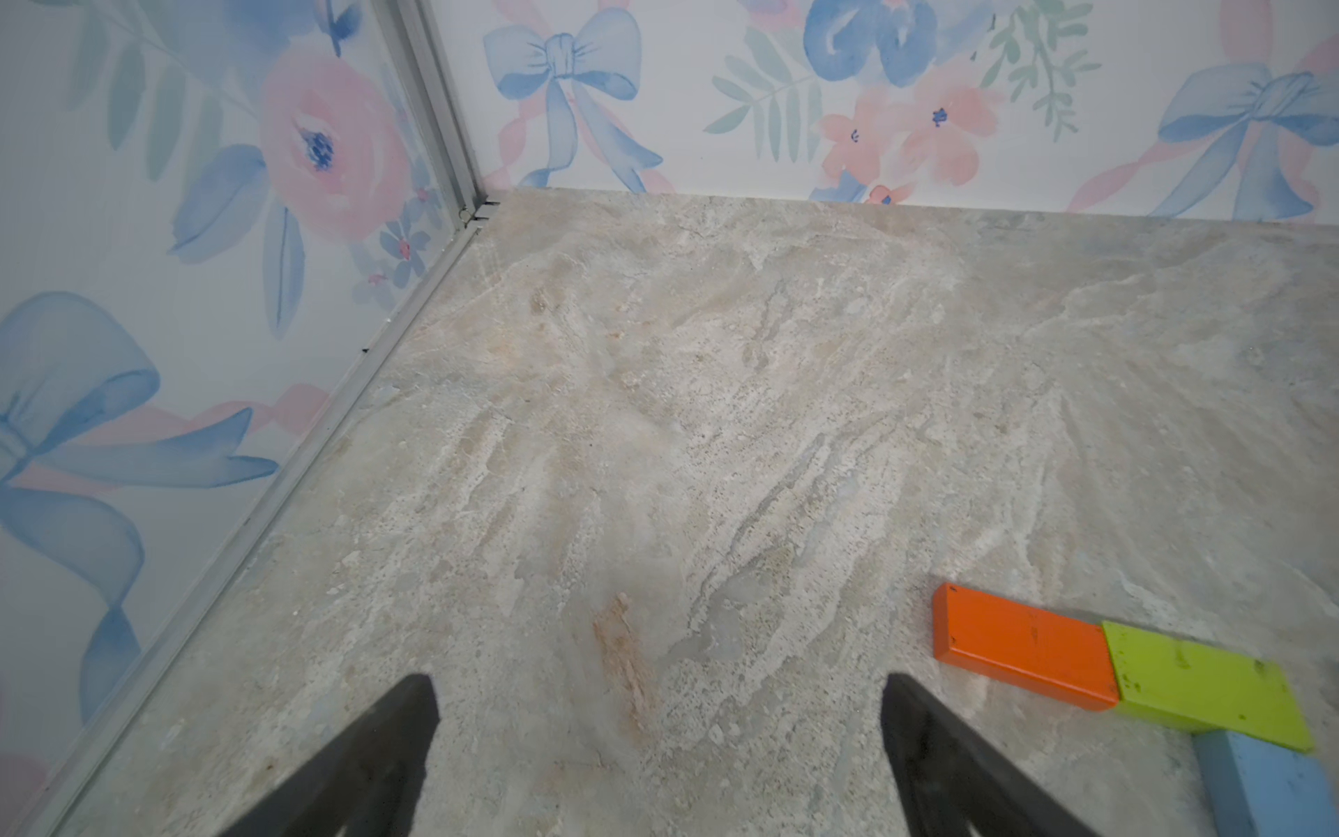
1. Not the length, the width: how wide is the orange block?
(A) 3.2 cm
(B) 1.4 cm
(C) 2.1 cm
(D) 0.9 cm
(A)
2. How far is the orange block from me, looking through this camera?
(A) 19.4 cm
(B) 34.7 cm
(A)
